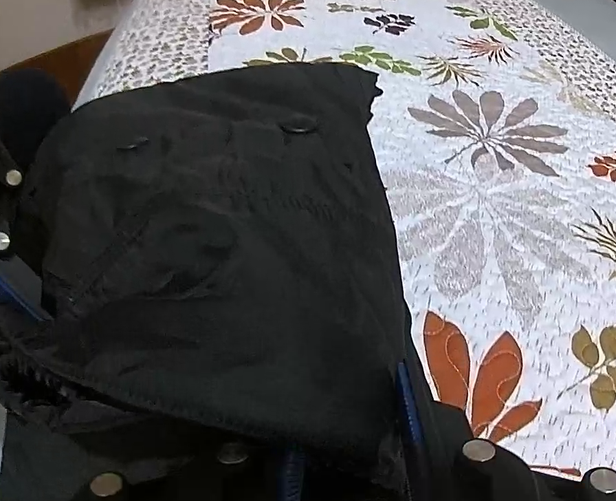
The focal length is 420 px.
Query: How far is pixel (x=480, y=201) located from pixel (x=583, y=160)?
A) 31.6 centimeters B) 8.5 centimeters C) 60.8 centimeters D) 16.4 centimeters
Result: D
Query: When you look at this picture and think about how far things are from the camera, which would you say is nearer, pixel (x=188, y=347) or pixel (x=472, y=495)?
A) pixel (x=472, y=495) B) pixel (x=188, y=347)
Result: A
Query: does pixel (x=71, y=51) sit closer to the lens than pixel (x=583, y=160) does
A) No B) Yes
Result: A
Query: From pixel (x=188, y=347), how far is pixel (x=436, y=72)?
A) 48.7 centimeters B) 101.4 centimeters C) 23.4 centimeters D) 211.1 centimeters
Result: A
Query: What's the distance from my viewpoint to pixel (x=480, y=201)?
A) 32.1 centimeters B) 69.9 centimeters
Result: A
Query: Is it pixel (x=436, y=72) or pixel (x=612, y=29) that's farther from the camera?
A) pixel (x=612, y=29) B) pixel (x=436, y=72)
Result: A
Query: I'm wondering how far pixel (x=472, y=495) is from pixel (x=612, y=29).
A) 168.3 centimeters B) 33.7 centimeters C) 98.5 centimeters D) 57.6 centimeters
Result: C
